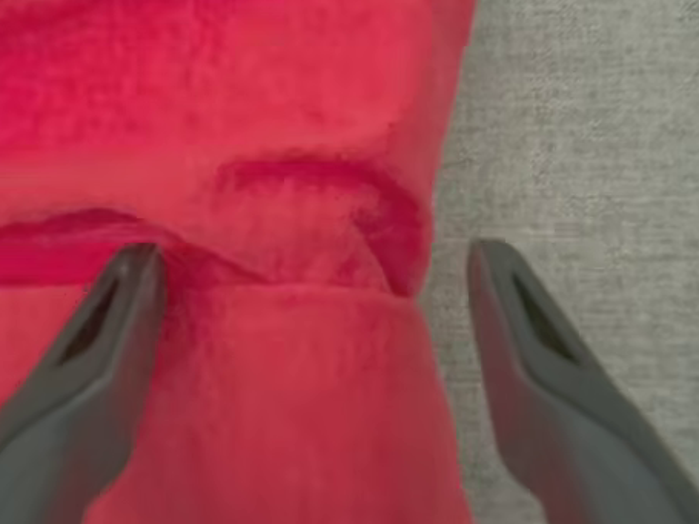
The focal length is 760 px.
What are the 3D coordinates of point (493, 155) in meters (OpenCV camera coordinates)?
(0.027, -0.020, 0.144)

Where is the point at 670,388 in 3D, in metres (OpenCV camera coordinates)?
(0.052, 0.020, 0.132)

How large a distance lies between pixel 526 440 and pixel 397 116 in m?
0.045

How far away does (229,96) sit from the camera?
0.355 ft

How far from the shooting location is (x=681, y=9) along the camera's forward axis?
0.479 ft

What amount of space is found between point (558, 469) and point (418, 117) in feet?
0.165

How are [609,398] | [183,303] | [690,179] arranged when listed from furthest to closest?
1. [690,179]
2. [183,303]
3. [609,398]

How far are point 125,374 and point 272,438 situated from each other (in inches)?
0.90

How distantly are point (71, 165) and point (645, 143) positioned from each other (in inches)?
3.95

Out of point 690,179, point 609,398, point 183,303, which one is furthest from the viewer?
point 690,179

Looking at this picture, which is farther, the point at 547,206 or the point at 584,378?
the point at 547,206

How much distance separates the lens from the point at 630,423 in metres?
0.081

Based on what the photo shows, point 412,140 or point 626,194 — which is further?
point 626,194

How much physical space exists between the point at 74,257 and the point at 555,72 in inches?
3.72

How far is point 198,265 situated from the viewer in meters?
0.105

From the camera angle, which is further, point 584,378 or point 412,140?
point 412,140

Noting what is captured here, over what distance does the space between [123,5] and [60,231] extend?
36 millimetres

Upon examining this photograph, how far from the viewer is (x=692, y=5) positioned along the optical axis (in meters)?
0.146

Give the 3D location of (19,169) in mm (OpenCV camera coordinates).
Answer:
(-51, -14, 113)

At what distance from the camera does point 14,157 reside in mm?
116

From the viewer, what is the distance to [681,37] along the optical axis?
0.145m

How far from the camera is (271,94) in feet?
0.351

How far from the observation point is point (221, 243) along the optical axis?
102 millimetres
